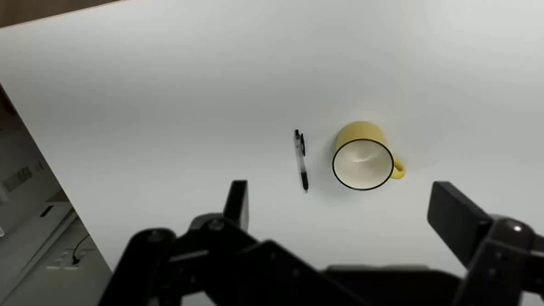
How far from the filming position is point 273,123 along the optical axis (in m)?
0.629

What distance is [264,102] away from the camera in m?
0.612

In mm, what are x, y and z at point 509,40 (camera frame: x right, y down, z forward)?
(350, -166, 492)

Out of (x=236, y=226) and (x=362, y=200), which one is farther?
(x=362, y=200)

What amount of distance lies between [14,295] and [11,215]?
0.297 m

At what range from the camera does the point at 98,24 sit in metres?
0.590

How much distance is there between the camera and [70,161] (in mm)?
764

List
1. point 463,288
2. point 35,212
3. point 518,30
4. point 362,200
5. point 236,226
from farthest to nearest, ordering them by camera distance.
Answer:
1. point 35,212
2. point 362,200
3. point 518,30
4. point 236,226
5. point 463,288

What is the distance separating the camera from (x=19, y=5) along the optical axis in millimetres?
1167

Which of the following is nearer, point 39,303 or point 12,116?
point 39,303

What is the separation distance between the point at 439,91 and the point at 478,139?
11.7 centimetres

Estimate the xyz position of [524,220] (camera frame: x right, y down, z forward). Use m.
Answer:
(0.487, 0.131, 0.643)

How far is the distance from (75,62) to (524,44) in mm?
750

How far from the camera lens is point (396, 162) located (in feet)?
1.976

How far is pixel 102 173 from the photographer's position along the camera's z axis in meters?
0.766

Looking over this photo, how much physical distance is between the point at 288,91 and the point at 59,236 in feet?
3.909

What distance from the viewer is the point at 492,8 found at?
0.476m

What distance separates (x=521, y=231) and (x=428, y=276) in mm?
44

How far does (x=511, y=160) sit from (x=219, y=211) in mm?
582

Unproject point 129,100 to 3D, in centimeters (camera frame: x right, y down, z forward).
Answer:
(-27.5, -10.1, 65.8)

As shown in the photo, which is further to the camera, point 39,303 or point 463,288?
point 39,303

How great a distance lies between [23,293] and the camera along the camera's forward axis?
113.5 cm

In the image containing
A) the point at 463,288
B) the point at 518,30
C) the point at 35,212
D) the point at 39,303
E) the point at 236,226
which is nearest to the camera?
the point at 463,288
